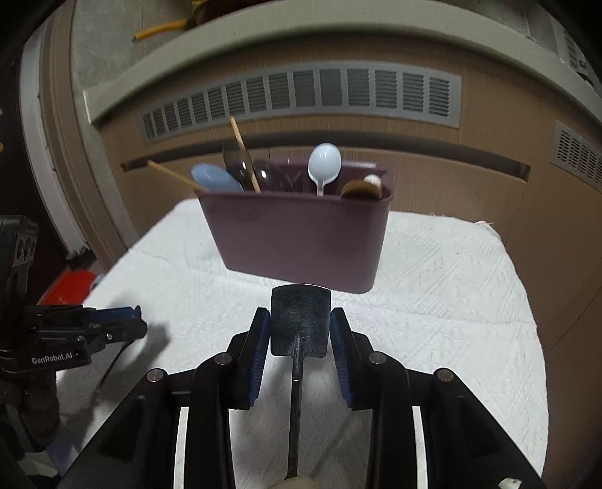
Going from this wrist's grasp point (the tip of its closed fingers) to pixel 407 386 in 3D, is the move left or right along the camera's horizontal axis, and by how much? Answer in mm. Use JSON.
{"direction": "right", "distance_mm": 33}

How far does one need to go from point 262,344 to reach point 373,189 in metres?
0.118

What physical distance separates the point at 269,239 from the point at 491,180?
0.338 meters

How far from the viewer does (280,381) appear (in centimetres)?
16.2

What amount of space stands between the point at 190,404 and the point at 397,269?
23.9cm

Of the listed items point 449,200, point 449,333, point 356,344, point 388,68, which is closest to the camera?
point 356,344

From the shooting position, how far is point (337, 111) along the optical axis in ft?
0.888

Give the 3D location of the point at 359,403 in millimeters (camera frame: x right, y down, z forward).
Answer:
(20, 49, 64)

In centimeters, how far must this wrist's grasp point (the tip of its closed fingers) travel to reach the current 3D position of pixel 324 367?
6.8

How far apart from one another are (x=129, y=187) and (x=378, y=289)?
2.070 feet

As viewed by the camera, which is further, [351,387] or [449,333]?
[449,333]

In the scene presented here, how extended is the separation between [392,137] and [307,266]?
0.221 m

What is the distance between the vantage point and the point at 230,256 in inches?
9.85

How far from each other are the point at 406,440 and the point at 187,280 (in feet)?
0.895

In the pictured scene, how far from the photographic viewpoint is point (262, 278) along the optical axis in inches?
9.91

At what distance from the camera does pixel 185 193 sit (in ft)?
1.442

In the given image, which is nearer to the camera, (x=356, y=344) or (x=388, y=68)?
(x=356, y=344)

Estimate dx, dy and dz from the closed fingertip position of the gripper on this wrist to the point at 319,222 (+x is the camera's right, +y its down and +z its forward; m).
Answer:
(0.015, -0.062, 0.050)

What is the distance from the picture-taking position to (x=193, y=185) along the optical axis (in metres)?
0.208

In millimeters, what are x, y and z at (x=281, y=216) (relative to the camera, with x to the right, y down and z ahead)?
(-14, -31, 188)

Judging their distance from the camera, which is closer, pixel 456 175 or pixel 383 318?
pixel 383 318

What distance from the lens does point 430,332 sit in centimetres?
17.6

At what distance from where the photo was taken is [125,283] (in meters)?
0.262

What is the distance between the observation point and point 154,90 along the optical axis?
29.3 cm

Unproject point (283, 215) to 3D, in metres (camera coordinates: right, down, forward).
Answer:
(-0.013, -0.032, 0.187)

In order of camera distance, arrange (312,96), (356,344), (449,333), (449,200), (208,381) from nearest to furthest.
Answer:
(208,381) < (356,344) < (449,333) < (312,96) < (449,200)

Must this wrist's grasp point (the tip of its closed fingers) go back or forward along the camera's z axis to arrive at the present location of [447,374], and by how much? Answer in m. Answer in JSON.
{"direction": "back", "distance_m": 0.068}
